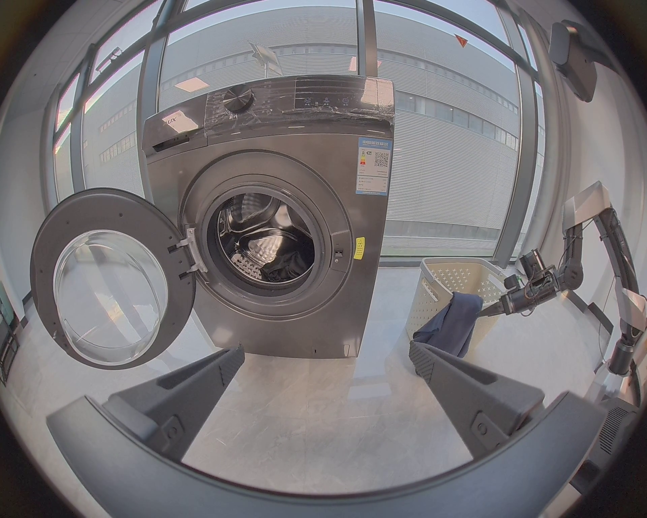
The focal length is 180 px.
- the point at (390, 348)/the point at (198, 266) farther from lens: the point at (390, 348)
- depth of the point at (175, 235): 13 inches
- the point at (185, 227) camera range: 15 inches
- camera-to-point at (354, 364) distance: 24 inches
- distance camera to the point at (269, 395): 19 inches
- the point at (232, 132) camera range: 11 inches
